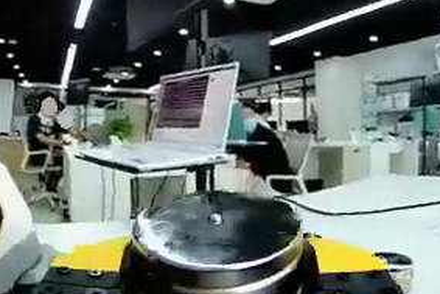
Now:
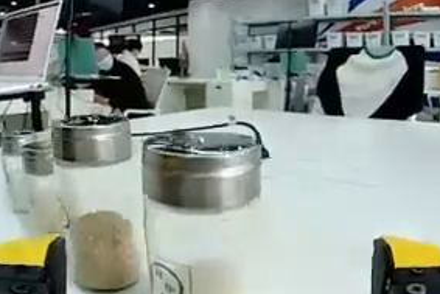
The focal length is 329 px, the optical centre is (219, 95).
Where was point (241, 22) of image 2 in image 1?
[370, 81]
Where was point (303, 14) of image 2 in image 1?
[432, 68]
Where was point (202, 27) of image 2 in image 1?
[330, 87]
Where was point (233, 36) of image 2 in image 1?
[363, 96]
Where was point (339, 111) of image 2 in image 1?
out of view
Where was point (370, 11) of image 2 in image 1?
out of view
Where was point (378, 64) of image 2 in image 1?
out of view
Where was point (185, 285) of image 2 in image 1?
out of view
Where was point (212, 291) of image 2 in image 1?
out of view
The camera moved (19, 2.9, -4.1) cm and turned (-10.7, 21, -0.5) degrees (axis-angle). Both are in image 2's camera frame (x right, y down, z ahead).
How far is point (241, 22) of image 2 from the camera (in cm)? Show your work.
Same point in image 1: (370, 81)
Lens distortion: too large to triangulate
Estimated depth: about 582.8 cm
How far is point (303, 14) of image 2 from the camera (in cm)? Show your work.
Same point in image 1: (432, 68)
Lens distortion: too large to triangulate
Estimated depth: about 543.0 cm
